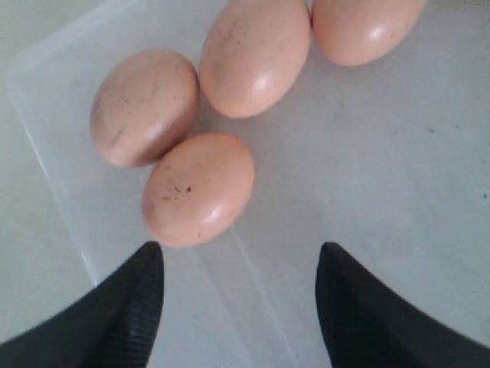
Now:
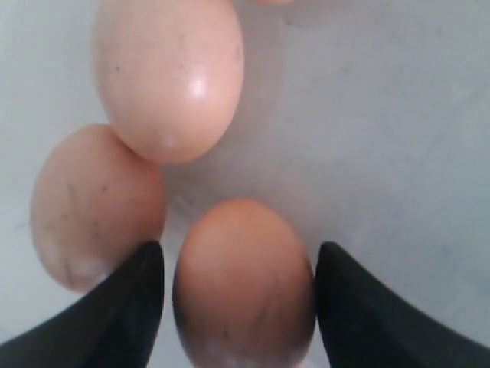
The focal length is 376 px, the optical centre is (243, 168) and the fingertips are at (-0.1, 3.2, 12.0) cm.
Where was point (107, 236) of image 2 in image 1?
[159, 127]
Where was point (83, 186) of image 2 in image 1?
[163, 88]
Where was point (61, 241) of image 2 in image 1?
[129, 113]
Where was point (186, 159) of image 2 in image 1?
[230, 115]
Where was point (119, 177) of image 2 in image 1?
[185, 97]
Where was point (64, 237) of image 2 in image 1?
[132, 112]
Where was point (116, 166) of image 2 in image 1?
[186, 90]
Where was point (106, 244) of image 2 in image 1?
[155, 132]
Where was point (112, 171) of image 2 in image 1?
[183, 91]
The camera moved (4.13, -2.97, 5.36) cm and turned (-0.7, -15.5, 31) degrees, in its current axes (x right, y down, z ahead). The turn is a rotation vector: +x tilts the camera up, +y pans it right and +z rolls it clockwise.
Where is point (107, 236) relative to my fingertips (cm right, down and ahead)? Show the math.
In image 1: (159, 127)
Lens distortion: small
Corrected for the turn = (159, 127) rotated by (0.7, 15.5, -31) degrees = (247, 145)
Disparity in x = 247 - 107 = 140 px
Pixels from centre = 247 - 243 = 4 px
Depth = (focal length · move right - pixels from centre · move ahead) / disparity = (376 · 4.13 - 4 · 5.36) / 140 = (1552.88 - 21.44) / 140 = 1531.44 / 140 = 10.9 cm
Right of the camera = (x - centre x) · depth / focal length = (107 - 243) · 10.9 / 376 = -3.9 cm
Down from the camera = (y - centre y) · depth / focal length = (236 - 168) · 10.9 / 376 = 2.0 cm
Offset = (right, down, depth) - fingertips = (-3.9, 2.0, 10.9) - (-0.1, 3.2, 12.0) = (-3.8, -1.2, -1.1) cm
Would the fingertips close on that exact spot? maybe
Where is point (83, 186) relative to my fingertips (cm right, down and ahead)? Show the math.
In image 1: (163, 88)
Lens distortion: small
Corrected for the turn = (163, 88) rotated by (0.7, 15.5, -31) degrees = (231, 111)
Disparity in x = 231 - 83 = 148 px
Pixels from centre = 231 - 243 = -12 px
Depth = (focal length · move right - pixels from centre · move ahead) / disparity = (376 · 4.13 - (-12) · 5.36) / 148 = (1552.88 - (-64.32)) / 148 = 1617.2 / 148 = 10.9 cm
Right of the camera = (x - centre x) · depth / focal length = (83 - 243) · 10.9 / 376 = -4.6 cm
Down from the camera = (y - centre y) · depth / focal length = (186 - 168) · 10.9 / 376 = 0.5 cm
Offset = (right, down, depth) - fingertips = (-4.6, 0.5, 10.9) - (-0.1, 3.2, 12.0) = (-4.5, -2.7, -1.1) cm
Would the fingertips close on that exact spot? no
